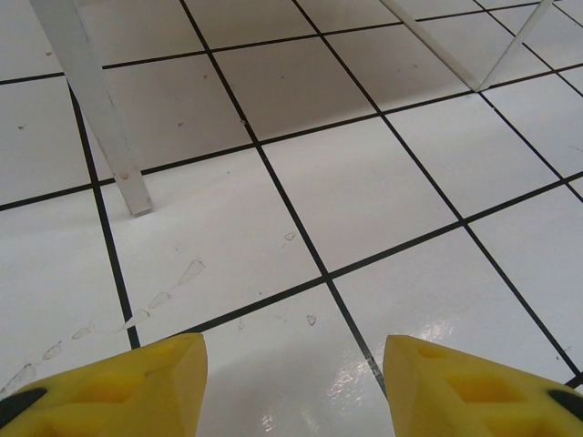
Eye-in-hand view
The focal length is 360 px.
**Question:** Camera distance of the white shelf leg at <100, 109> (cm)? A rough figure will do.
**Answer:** 14 centimeters from the camera.

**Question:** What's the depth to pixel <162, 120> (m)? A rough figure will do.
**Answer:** Maybe 0.24 meters.

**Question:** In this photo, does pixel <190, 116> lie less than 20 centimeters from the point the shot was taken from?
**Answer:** no

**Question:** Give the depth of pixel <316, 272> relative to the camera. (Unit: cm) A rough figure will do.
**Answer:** Around 20 centimeters.

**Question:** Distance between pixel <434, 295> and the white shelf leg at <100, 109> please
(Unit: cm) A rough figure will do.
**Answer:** About 18 centimeters apart.

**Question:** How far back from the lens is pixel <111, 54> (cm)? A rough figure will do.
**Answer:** 26 centimeters or so.

